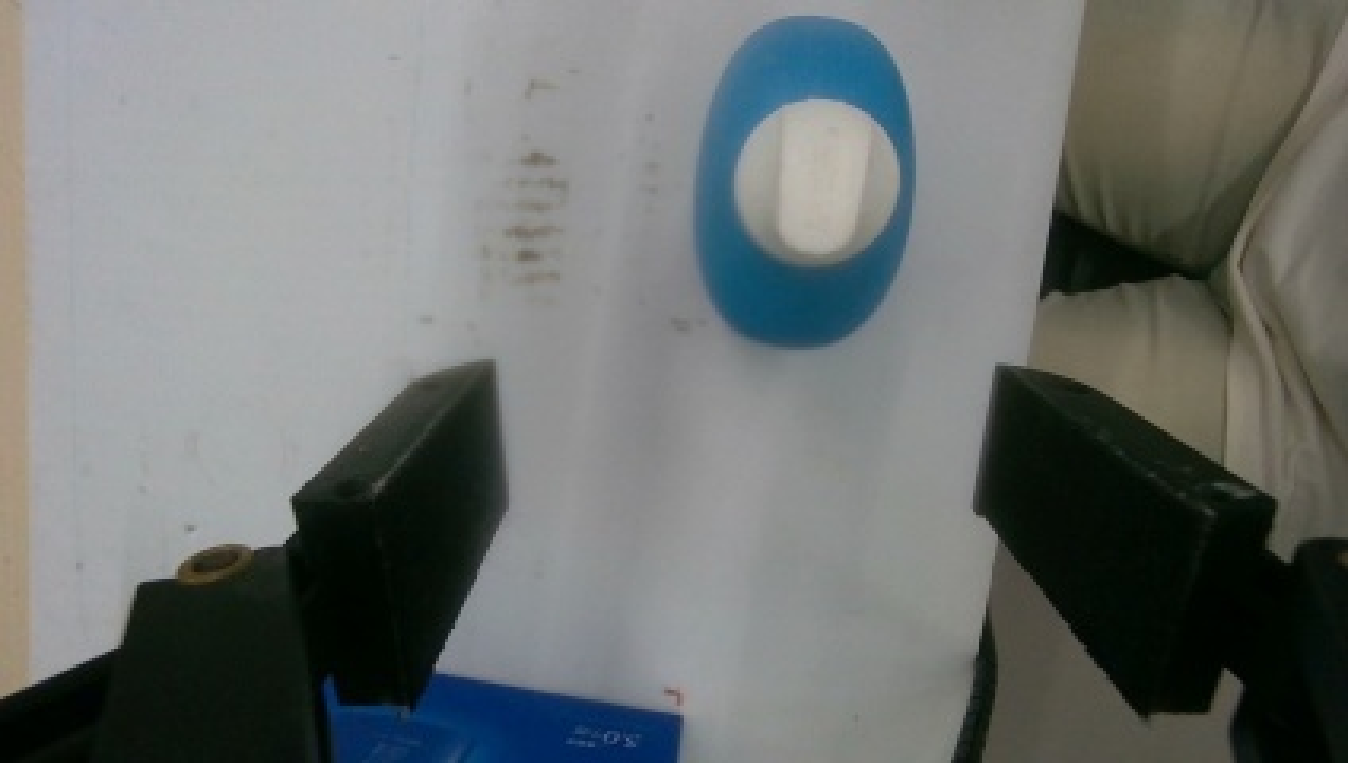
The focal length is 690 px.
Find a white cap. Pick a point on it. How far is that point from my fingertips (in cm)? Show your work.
Where the fingertips would meet: pixel (736, 421), depth ≈ 11.2 cm
White cap: pixel (815, 170), depth ≈ 13.0 cm
Ahead = object depth − fingertip depth = 13.0 − 11.2 = 1.8 cm
Right of the fingertips ≈ 1.7 cm
Down from the fingertips ≈ -4.6 cm
Distance = √(ahead² + right² + down²) = √(1.8² + 1.7² + (-4.6)²) = 5.2 cm
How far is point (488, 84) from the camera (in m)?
0.323
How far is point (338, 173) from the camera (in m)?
0.333
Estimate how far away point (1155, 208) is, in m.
0.456
